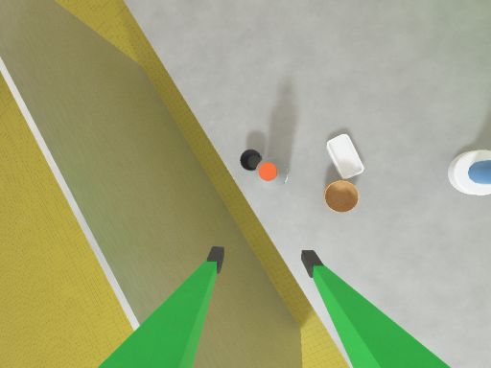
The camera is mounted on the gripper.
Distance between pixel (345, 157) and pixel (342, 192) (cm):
8
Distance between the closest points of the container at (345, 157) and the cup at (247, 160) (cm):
15
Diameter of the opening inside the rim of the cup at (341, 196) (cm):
7
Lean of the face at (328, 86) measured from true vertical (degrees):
90
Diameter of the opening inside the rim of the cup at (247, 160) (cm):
5
